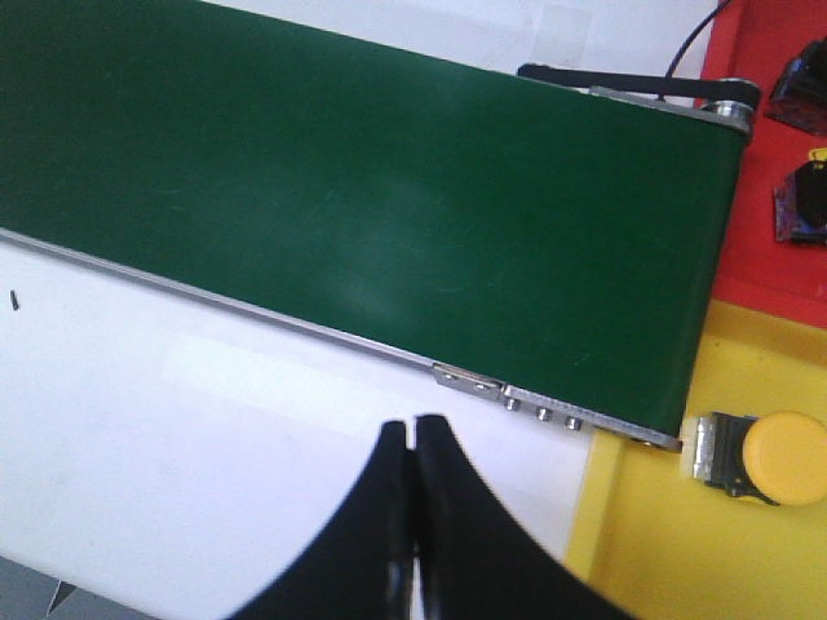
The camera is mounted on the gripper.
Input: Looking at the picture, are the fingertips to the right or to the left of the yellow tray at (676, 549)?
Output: Left
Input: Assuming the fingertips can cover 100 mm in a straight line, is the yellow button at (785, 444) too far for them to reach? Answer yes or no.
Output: Yes
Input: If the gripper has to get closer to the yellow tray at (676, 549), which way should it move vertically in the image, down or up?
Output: Down
